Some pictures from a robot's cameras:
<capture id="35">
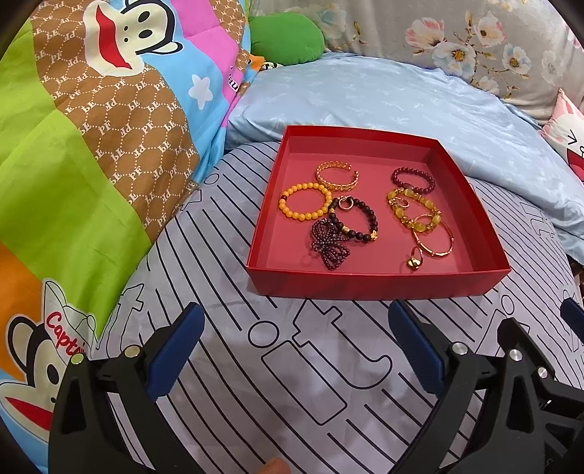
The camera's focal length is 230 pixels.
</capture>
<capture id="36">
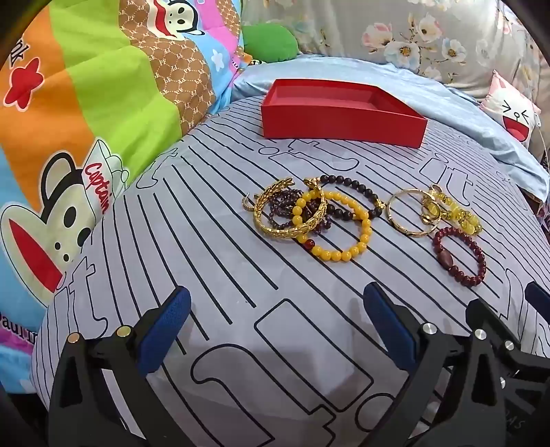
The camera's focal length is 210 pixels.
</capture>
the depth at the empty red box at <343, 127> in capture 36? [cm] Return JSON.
{"answer_cm": 25.0}
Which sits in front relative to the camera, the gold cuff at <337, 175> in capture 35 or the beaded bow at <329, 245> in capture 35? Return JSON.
{"answer": "beaded bow"}
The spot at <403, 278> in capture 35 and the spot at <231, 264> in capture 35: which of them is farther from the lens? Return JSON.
{"answer": "spot at <231, 264> in capture 35"}
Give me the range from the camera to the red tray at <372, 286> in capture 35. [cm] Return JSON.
{"answer_cm": 16.5}
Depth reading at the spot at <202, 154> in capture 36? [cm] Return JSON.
{"answer_cm": 26.0}
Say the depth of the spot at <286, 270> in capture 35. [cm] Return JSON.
{"answer_cm": 15.9}
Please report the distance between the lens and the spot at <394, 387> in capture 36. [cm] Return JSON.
{"answer_cm": 8.0}
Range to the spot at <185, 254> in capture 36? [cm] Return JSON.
{"answer_cm": 15.6}
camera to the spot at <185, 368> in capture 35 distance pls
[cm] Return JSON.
{"answer_cm": 15.8}
